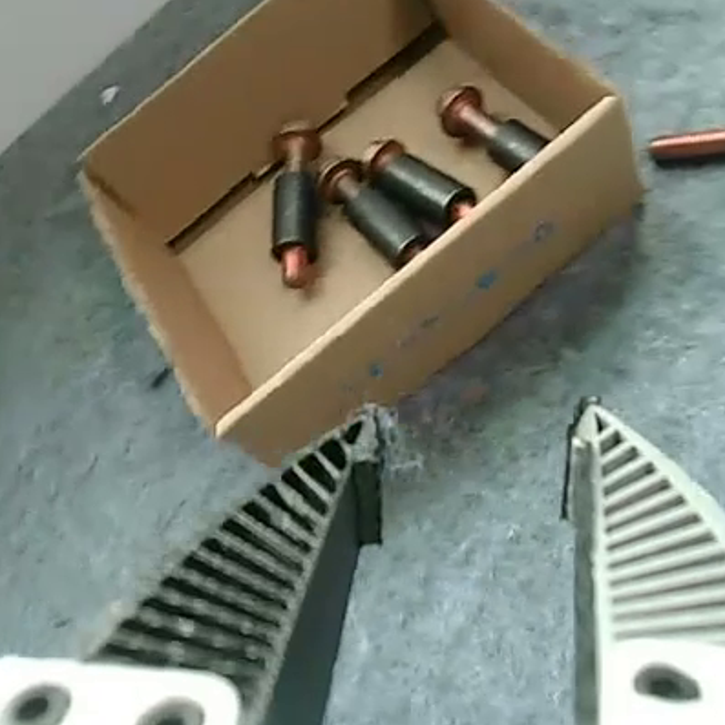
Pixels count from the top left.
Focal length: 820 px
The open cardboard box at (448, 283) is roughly 158 mm across.
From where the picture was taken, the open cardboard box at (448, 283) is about 250 mm away.
